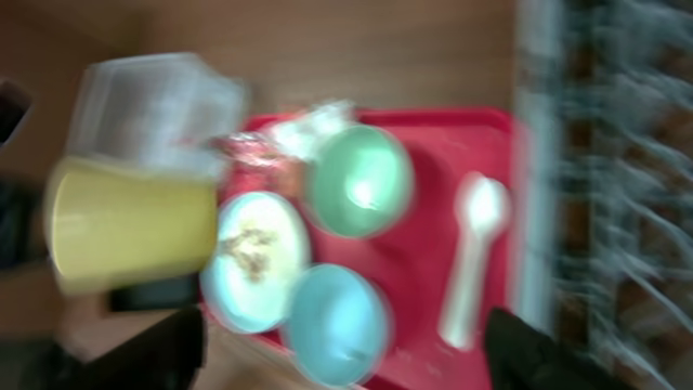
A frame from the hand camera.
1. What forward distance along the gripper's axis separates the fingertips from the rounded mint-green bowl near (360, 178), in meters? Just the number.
0.312
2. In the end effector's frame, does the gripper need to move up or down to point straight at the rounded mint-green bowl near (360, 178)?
down
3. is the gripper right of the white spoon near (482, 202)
no
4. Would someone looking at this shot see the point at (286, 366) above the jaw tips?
no
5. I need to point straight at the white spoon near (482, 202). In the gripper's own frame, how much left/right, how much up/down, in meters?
right 0.128, down 0.071
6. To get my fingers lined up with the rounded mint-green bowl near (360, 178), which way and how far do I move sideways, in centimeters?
right 1.8
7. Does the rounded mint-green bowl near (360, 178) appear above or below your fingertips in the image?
above
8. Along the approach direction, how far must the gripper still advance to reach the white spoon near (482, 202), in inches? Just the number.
8.7
